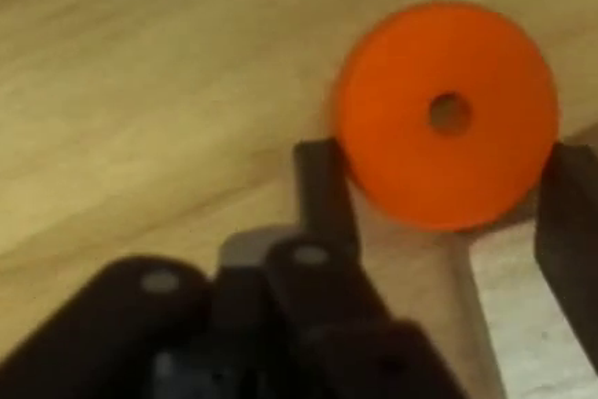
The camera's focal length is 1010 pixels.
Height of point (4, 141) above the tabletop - 0 centimeters
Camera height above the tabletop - 18 centimeters
